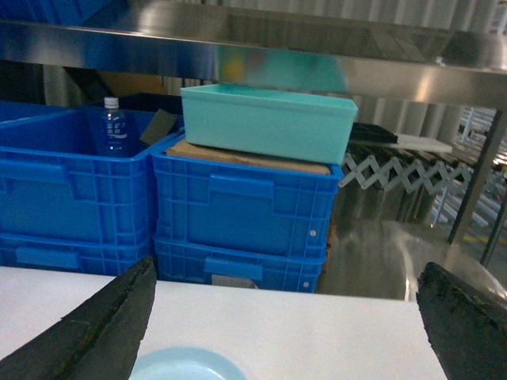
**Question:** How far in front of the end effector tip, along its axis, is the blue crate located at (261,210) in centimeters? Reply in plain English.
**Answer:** Approx. 37.6 cm.

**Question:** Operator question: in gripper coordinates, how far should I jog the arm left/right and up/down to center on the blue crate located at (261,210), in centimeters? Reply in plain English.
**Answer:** Move the gripper 0.8 cm left and 21.8 cm down.

